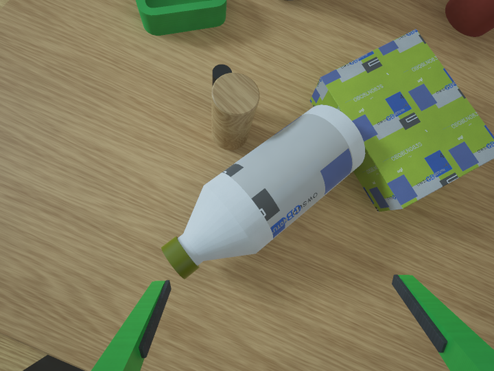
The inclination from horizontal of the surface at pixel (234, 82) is 0 deg.
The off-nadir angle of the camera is 16 deg.
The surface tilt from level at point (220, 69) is 0 deg.
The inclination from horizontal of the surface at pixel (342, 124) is 4 deg.
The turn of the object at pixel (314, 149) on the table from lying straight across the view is 39 deg.
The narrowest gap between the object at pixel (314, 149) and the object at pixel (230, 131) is 0.017 m.
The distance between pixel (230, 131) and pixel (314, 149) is 0.070 m.
